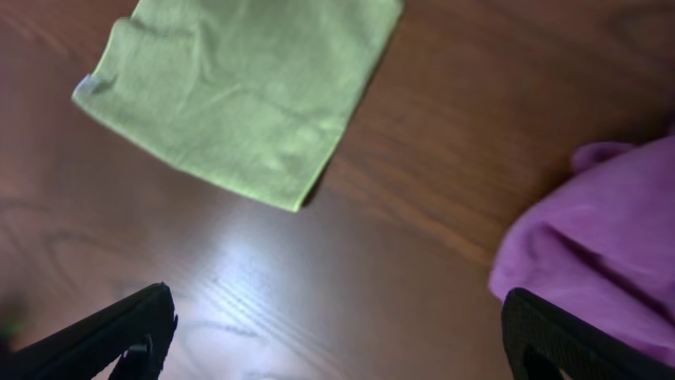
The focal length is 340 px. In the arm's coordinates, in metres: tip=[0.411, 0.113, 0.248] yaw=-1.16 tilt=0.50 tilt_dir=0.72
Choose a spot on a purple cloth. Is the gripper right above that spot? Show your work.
Purple cloth: at (586, 251)
Spot straight below the gripper: (376, 235)
Error right in the picture ≈ 0.177 m
Error up in the picture ≈ -0.007 m
Picture right, in the arm's axes = (cos(yaw), sin(yaw)) = (cos(-1.16), sin(-1.16)) = (0.399, -0.917)
Picture up, in the arm's axes = (-sin(yaw), cos(yaw)) = (0.917, 0.399)
Move = error right × picture right + error up × picture up = 0.177 × (0.399, -0.917) + (-0.007) × (0.917, 0.399) = (0.064, -0.165) m
Goal = tip + move = (0.411, 0.113) + (0.064, -0.165) = (0.475, -0.052) m
Distance to move = √(0.064² + (-0.165)²) = 0.177 m
Lined up (within 0.02 m)? 0.177 ≥ 0.02, so no
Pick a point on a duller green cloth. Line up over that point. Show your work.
Duller green cloth: at (228, 79)
Spot straight below the gripper: (376, 235)
Error right in the picture ≈ -0.162 m
Error up in the picture ≈ 0.166 m
Picture right, in the arm's axes = (cos(yaw), sin(yaw)) = (cos(-1.16), sin(-1.16)) = (0.399, -0.917)
Picture up, in the arm's axes = (-sin(yaw), cos(yaw)) = (0.917, 0.399)
Move = error right × picture right + error up × picture up = -0.162 × (0.399, -0.917) + 0.166 × (0.917, 0.399) = (0.088, 0.215) m
Goal = tip + move = (0.411, 0.113) + (0.088, 0.215) = (0.499, 0.328) m
Distance to move = √(0.088² + 0.215²) = 0.232 m
Already lined up (within 0.02 m)? 0.232 ≥ 0.02, so no
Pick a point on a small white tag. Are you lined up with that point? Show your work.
Small white tag: at (88, 84)
Spot straight below the gripper: (376, 235)
Error right in the picture ≈ -0.333 m
Error up in the picture ≈ 0.166 m
Picture right, in the arm's axes = (cos(yaw), sin(yaw)) = (cos(-1.16), sin(-1.16)) = (0.399, -0.917)
Picture up, in the arm's axes = (-sin(yaw), cos(yaw)) = (0.917, 0.399)
Move = error right × picture right + error up × picture up = -0.333 × (0.399, -0.917) + 0.166 × (0.917, 0.399) = (0.019, 0.372) m
Goal = tip + move = (0.411, 0.113) + (0.019, 0.372) = (0.430, 0.485) m
Distance to move = √(0.019² + 0.372²) = 0.372 m
Lined up (within 0.02 m)? 0.372 ≥ 0.02, so no
